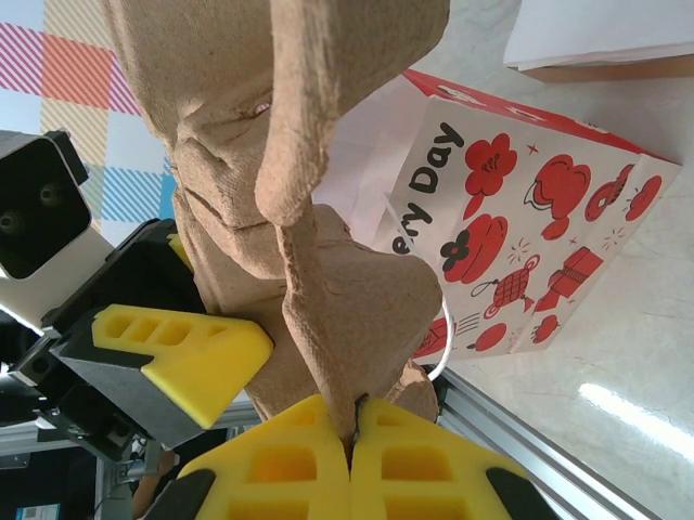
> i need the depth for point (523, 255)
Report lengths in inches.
12.8 in.
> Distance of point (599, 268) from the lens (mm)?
392 mm.
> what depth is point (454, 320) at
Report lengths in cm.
33.4 cm.
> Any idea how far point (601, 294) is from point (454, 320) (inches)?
6.6 in.
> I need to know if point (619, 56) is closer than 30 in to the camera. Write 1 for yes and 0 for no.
1
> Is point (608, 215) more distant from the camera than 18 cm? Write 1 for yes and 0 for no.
1
